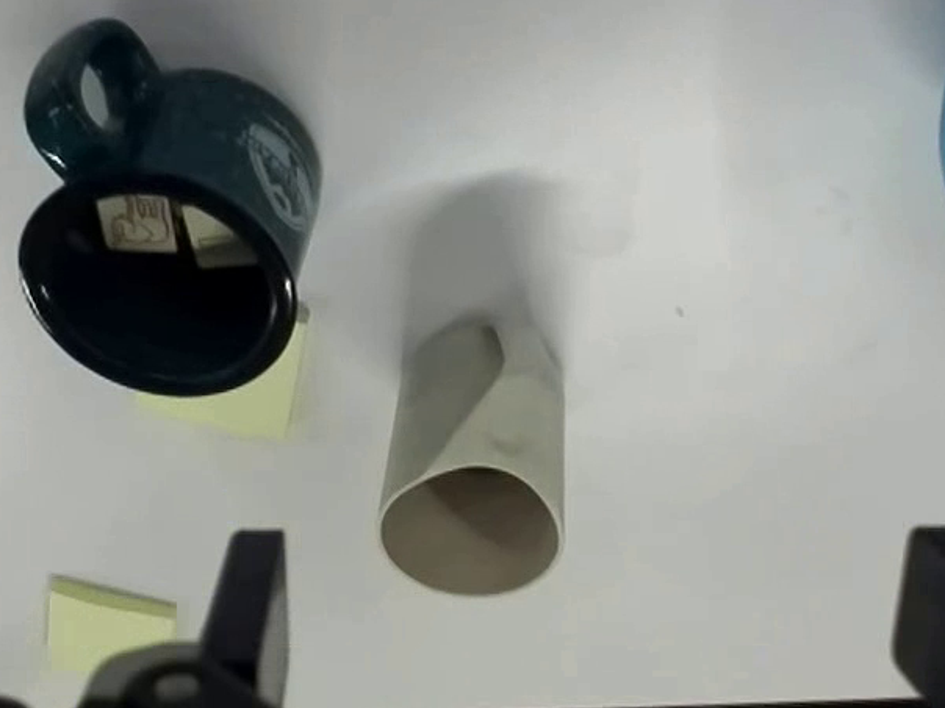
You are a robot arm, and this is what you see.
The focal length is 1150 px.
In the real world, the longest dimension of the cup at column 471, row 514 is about 12.5 cm.
